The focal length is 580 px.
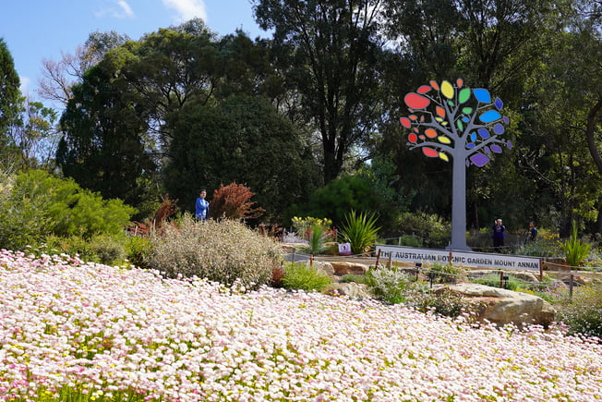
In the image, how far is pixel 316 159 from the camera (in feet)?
97.6

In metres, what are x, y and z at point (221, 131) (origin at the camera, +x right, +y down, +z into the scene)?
(-3.14, -2.73, 22.94)

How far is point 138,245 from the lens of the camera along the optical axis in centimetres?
993

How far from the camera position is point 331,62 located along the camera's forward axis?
25273 millimetres

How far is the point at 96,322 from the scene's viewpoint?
14.6 ft

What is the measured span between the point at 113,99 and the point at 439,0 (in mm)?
15561

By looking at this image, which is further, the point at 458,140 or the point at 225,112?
the point at 225,112

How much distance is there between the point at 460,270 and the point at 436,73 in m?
13.8

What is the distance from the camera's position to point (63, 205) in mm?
10043

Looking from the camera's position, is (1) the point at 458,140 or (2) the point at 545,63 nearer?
(1) the point at 458,140

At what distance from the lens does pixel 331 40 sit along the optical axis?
2637 cm

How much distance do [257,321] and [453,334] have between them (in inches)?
99.7

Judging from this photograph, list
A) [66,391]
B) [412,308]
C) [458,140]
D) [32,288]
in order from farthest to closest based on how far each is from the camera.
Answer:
[458,140]
[412,308]
[32,288]
[66,391]

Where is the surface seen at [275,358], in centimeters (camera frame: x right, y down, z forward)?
(-20, 123, 453)

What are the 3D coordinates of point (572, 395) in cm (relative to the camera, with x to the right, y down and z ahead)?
(216, 154, 453)

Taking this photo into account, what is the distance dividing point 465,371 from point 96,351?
9.60 feet

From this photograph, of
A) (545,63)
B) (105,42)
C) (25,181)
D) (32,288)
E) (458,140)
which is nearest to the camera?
(32,288)

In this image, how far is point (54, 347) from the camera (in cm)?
395

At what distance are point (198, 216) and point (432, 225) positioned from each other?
11249 mm

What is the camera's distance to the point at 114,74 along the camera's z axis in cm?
2757

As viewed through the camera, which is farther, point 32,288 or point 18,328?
point 32,288

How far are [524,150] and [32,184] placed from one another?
21886mm

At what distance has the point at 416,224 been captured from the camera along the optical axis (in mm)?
21848
